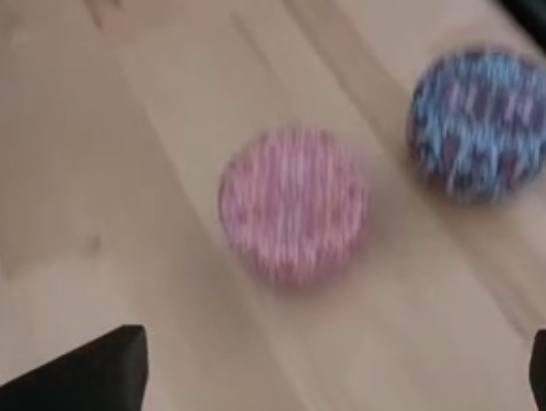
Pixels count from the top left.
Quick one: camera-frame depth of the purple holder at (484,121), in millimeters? I'd say 248 millimeters.
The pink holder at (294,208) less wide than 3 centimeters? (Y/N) N
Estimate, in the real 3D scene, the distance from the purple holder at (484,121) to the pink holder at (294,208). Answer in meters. My estimate is 0.085 meters.
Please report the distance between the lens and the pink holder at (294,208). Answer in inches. The pink holder at (294,208) sits about 9.7 inches away.
